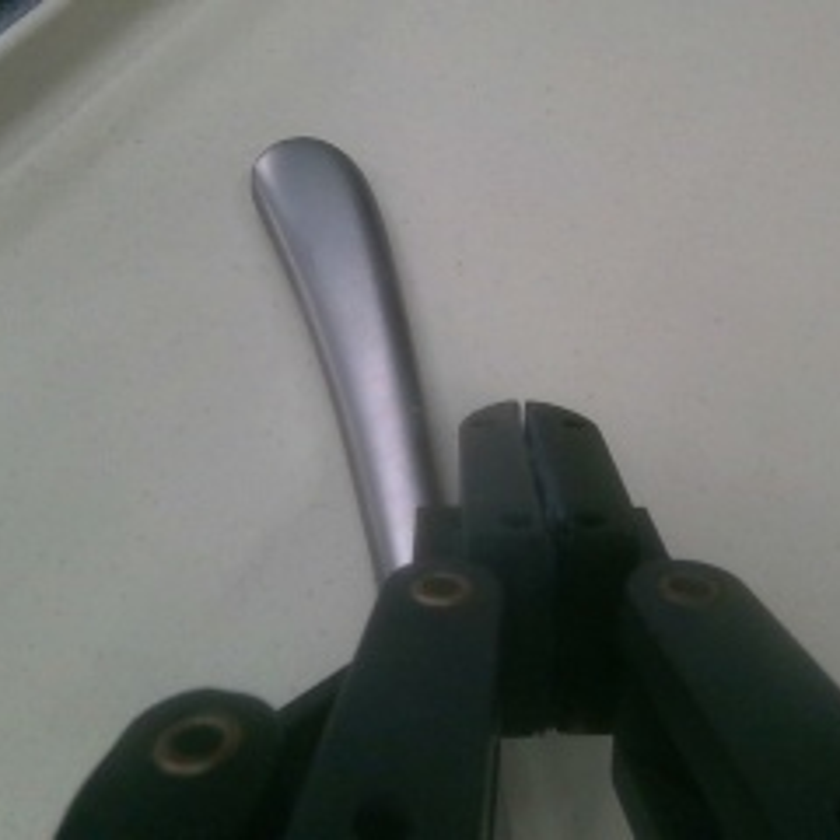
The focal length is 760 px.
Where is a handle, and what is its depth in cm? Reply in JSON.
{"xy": [344, 299], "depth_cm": 11.7}
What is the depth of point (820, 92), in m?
0.14
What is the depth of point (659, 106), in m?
0.14
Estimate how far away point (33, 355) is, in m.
0.11
